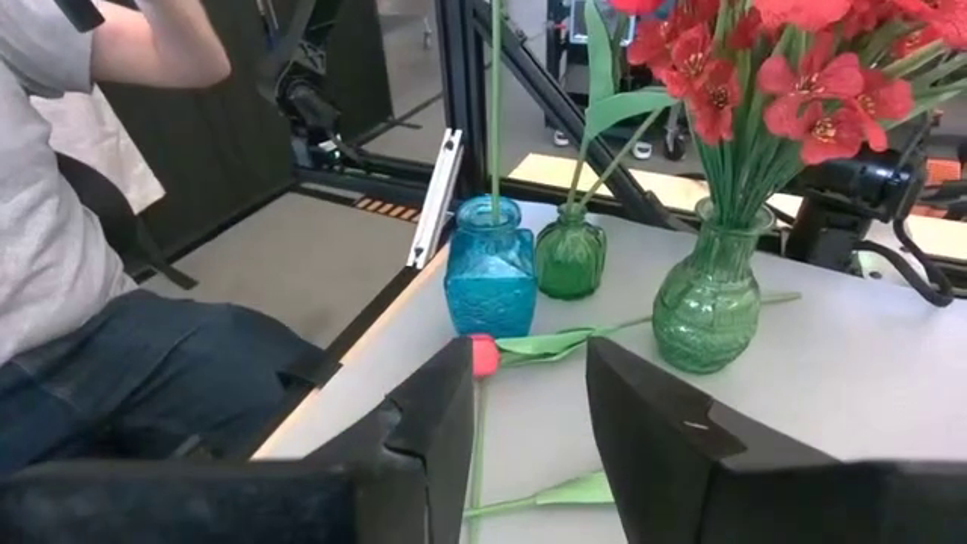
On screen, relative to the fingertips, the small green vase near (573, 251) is higher.
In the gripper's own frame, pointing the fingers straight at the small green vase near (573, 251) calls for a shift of 6.6 centimetres to the right and 7.8 centimetres down.
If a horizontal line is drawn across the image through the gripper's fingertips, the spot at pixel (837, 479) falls below it.
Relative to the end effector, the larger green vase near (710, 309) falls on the right.
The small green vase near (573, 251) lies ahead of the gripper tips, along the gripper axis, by 31.9 centimetres.
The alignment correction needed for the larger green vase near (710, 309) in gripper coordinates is 14.5 centimetres to the right and 8.5 centimetres down.
